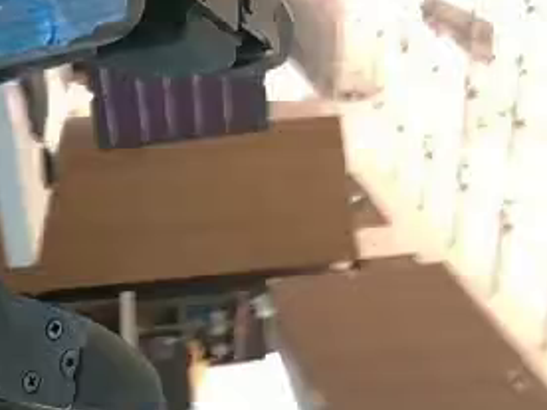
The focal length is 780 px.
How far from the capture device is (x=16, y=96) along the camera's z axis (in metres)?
1.357

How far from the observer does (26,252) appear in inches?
53.65

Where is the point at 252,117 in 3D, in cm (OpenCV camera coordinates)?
(-4.5, -16.9, 152.7)

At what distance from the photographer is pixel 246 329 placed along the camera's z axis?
12.055ft

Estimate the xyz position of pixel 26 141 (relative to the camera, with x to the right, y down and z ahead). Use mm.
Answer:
(-458, -118, 1396)

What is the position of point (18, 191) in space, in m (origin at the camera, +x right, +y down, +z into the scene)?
(-0.451, -0.025, 1.330)

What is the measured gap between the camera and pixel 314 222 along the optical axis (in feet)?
13.781

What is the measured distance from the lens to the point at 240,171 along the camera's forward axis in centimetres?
435.1

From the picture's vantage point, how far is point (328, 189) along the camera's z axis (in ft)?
14.309

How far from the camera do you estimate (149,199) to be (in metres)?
4.135

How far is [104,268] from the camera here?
12.512 ft

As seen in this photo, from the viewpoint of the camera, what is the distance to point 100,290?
147.42 inches
